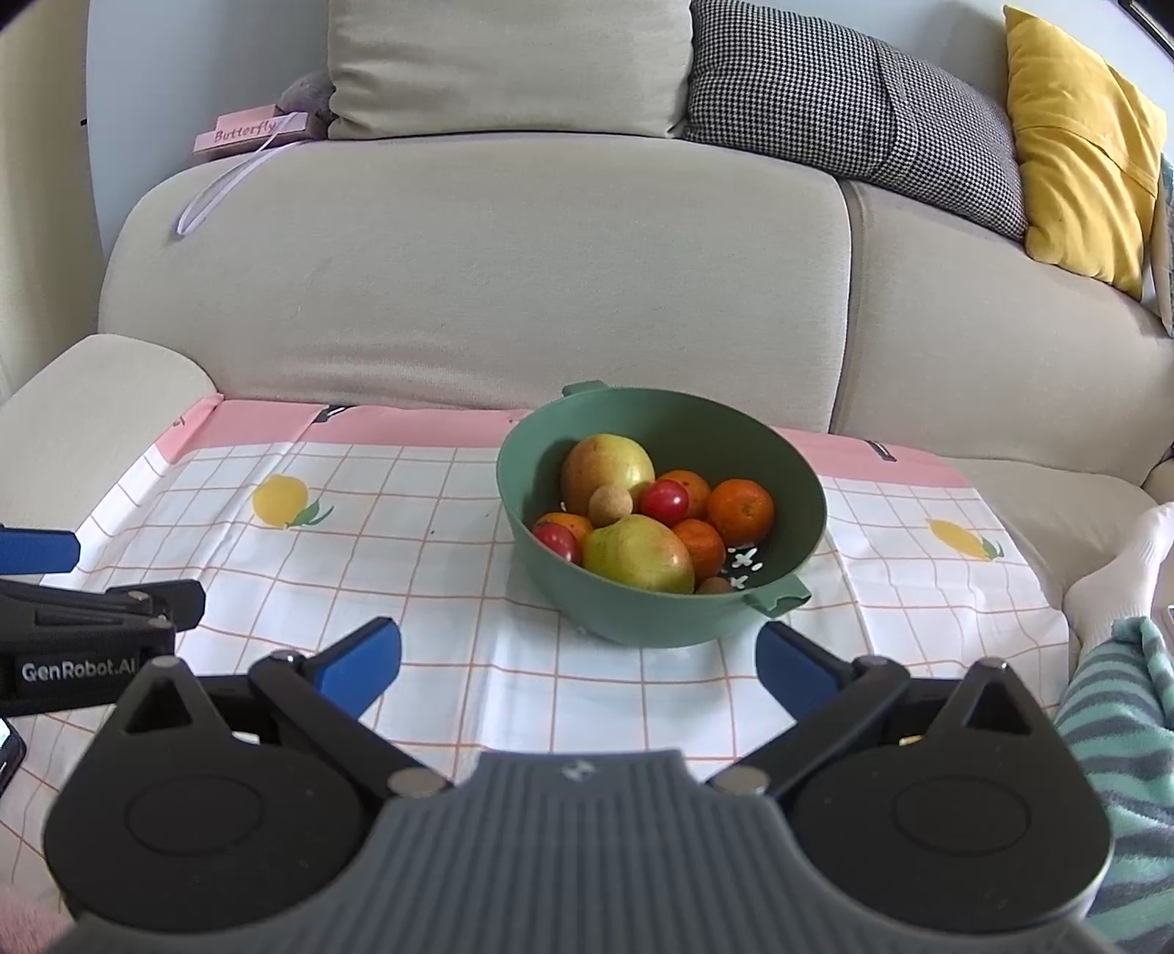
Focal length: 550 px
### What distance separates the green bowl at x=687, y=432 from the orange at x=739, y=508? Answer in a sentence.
The green bowl at x=687, y=432 and the orange at x=739, y=508 sit about 3.1 inches from each other.

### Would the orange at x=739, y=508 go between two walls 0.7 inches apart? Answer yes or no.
No.

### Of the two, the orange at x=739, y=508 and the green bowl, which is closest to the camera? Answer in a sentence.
Comparing the orange at x=739, y=508 with the green bowl, the nearer to the camera is the orange.

